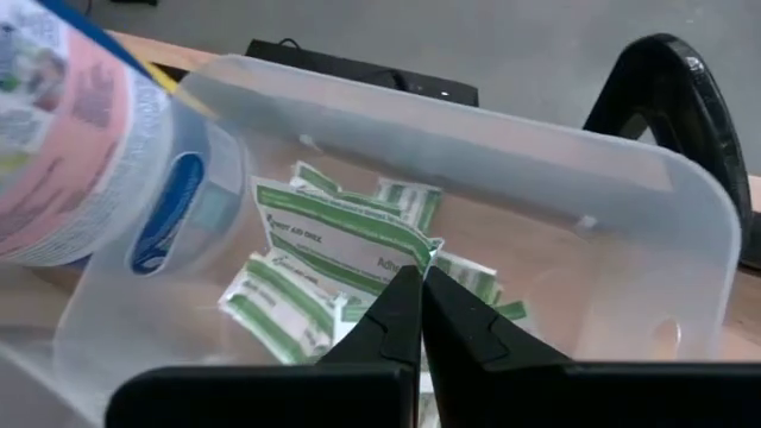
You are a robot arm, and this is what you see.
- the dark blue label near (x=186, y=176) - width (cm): 1.2
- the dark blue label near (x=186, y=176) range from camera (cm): 17.2
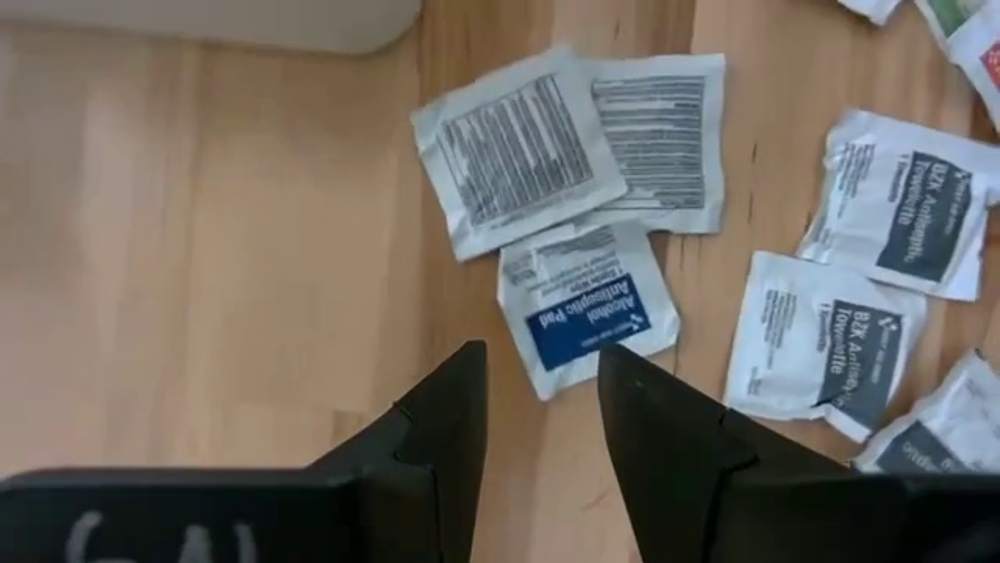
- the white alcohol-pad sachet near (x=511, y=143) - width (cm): 5.5
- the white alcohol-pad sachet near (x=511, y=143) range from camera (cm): 15.6
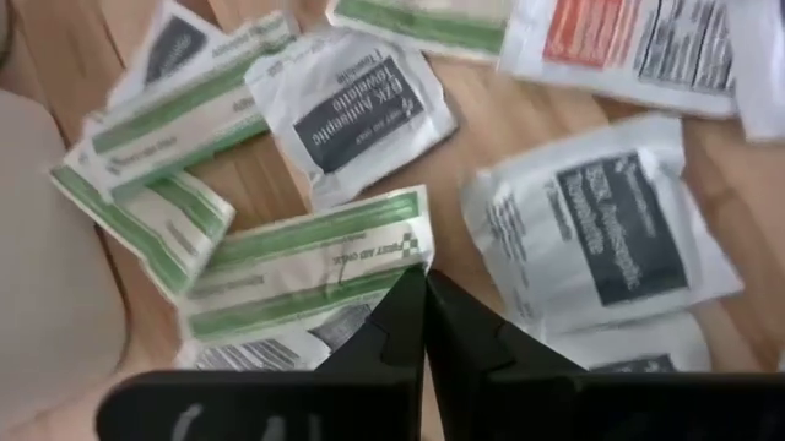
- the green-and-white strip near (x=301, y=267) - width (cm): 3.0
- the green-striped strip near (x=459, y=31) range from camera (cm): 11.0
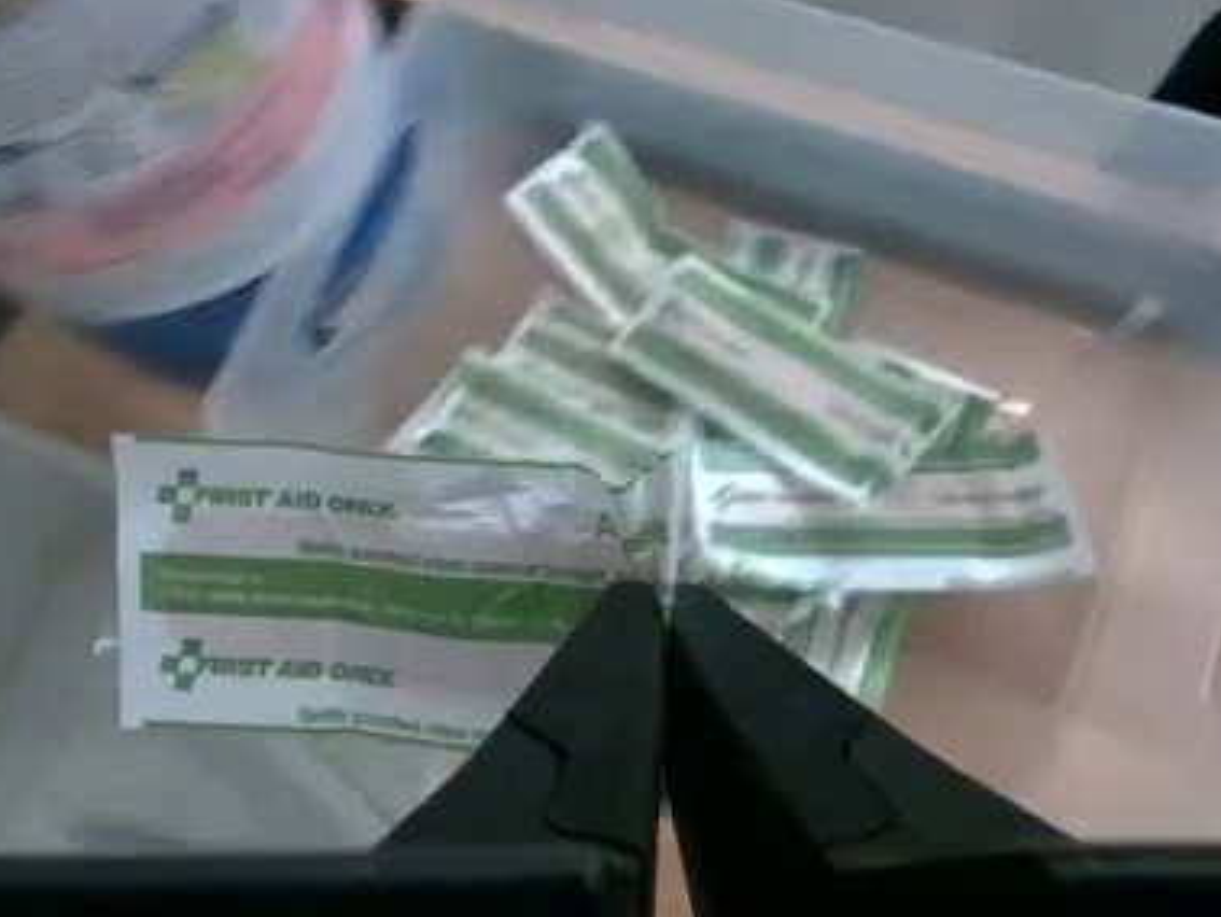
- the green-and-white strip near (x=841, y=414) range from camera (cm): 23.7
